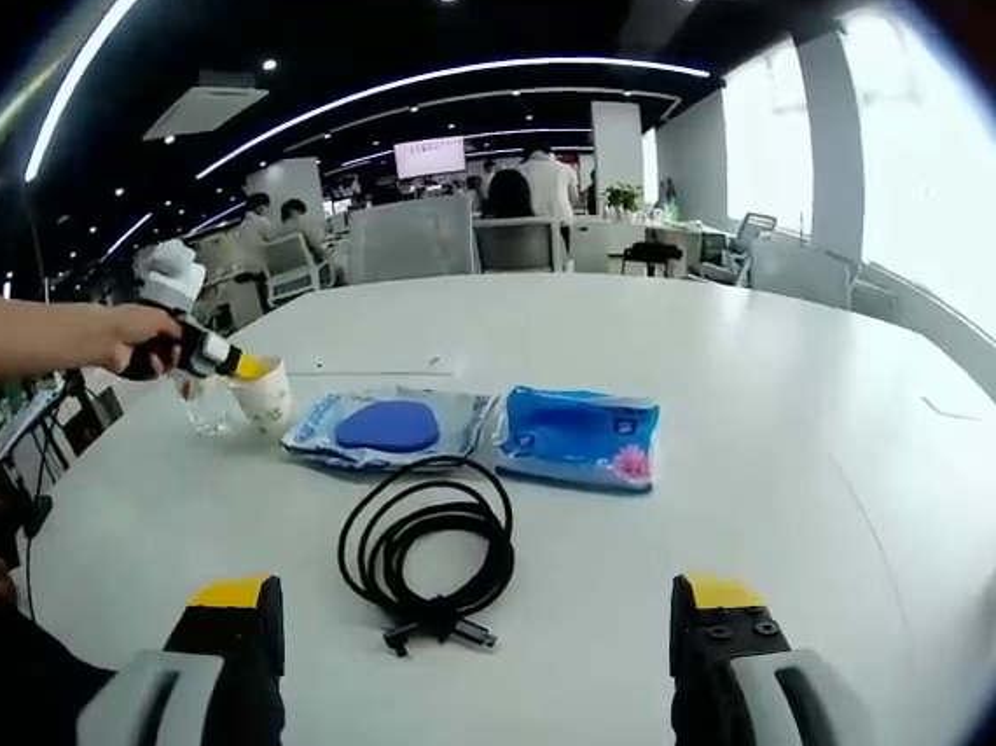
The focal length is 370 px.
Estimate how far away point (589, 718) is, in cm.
14.3
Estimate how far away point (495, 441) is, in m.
0.323
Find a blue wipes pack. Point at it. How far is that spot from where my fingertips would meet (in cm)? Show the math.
Where the fingertips would meet: pixel (496, 569), depth ≈ 12.8 cm
Blue wipes pack: pixel (581, 435), depth ≈ 30.9 cm
Forward = object depth - fingertip depth = 30.9 - 12.8 = 18.1 cm
Right of the fingertips ≈ 8.9 cm
Down from the fingertips ≈ -4.1 cm
Straight-line distance = sqrt(forward^2 + right^2 + down^2) = sqrt(18.1^2 + 8.9^2 + (-4.1)^2) = 20.6 cm
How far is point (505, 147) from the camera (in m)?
4.687
